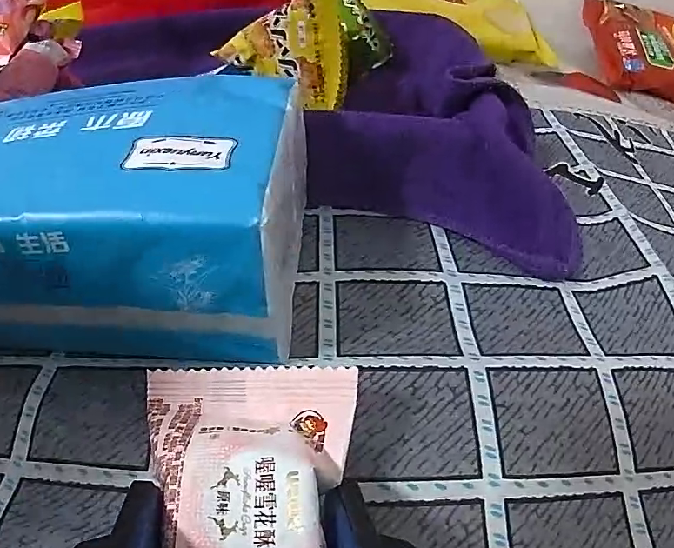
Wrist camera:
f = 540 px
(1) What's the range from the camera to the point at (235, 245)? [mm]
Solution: 117 millimeters
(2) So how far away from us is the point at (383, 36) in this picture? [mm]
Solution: 324 millimeters
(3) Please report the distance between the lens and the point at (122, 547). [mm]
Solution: 78 millimeters
